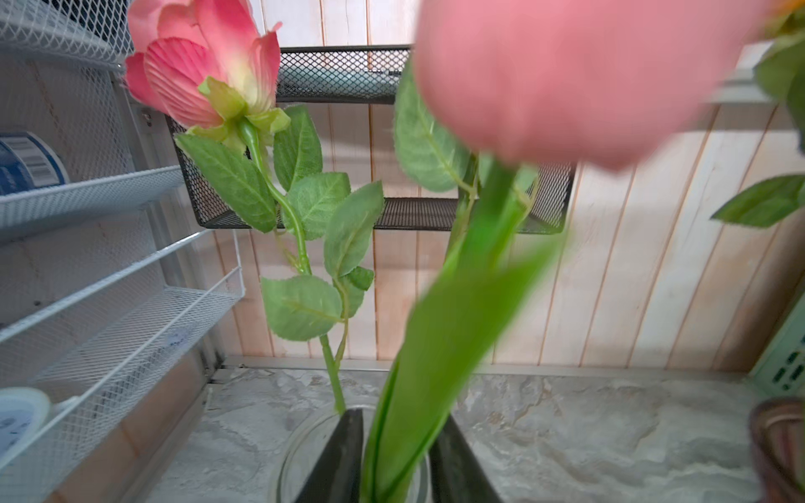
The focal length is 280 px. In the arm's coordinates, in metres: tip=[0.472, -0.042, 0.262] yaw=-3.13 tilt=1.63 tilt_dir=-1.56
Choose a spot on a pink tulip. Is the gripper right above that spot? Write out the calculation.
Pink tulip: pixel (197, 39)
Where the gripper would land: (395, 416)
Offset right in the image ≈ -0.086 m
Offset up in the image ≈ 0.082 m
Image right, in the arm's axes = (cos(yaw), sin(yaw)) = (cos(-3.13), sin(-3.13)) = (-1.000, -0.012)
Image up, in the arm's axes = (-sin(yaw), cos(yaw)) = (0.012, -1.000)
Move = offset right × image right + offset up × image up = -0.086 × (-1.000, -0.012) + 0.082 × (0.012, -1.000) = (0.087, -0.081) m
Goal = tip + move = (0.472, -0.042) + (0.087, -0.081) = (0.559, -0.123) m
Distance to move = √(0.087² + (-0.081)²) = 0.119 m
Lined up (within 0.02 m)? 0.119 ≥ 0.02, so no
